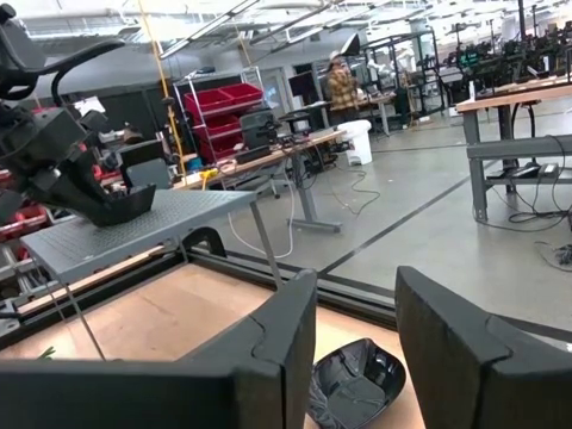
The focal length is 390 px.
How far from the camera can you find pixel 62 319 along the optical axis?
668mm

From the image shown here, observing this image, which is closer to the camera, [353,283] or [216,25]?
[353,283]

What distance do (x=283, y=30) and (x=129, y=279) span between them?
474.4 cm

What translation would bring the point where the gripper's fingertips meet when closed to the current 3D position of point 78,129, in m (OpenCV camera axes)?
(-0.243, -0.112, 0.325)

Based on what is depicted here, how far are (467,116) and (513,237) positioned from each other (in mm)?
810

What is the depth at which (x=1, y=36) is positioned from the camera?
0.377m

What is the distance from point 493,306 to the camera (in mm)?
1702

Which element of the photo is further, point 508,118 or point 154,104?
point 154,104

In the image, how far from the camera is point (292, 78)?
4790mm

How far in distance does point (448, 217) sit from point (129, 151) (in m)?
2.223

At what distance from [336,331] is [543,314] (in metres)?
1.578

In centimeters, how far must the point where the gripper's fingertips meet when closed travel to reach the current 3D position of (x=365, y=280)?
224.1

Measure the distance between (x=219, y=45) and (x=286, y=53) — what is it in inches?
32.80

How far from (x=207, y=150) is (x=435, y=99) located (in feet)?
10.239

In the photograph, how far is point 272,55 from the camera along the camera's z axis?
193.89 inches

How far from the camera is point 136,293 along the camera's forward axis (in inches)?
27.65

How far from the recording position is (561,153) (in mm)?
2105

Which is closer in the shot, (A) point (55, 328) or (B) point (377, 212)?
(A) point (55, 328)

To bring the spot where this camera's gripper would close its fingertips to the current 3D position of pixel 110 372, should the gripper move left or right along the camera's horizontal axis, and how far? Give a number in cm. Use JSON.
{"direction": "left", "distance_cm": 3.5}

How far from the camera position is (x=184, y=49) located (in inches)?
187.18

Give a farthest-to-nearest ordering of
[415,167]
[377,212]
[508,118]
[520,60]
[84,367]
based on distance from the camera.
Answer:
[415,167] → [377,212] → [508,118] → [520,60] → [84,367]

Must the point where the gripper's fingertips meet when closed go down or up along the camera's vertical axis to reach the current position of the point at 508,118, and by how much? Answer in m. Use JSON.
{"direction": "up", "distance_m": 0.706}

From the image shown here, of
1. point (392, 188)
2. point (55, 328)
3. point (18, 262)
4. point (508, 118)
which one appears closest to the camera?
point (55, 328)

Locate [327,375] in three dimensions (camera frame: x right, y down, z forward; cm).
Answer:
(3.5, 13.7, 32.5)

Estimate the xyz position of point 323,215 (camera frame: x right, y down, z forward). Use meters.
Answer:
(0.362, 0.005, 3.640)

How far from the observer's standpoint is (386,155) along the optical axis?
512.8cm

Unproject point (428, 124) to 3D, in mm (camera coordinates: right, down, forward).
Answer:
(2054, -1297, 5402)
